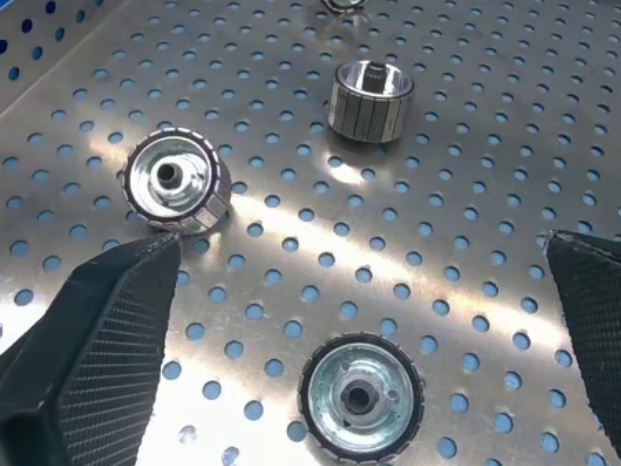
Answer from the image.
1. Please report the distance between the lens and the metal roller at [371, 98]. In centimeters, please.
The metal roller at [371, 98] sits about 23.9 centimeters away.
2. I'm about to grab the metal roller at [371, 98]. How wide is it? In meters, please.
Probably around 0.036 meters.
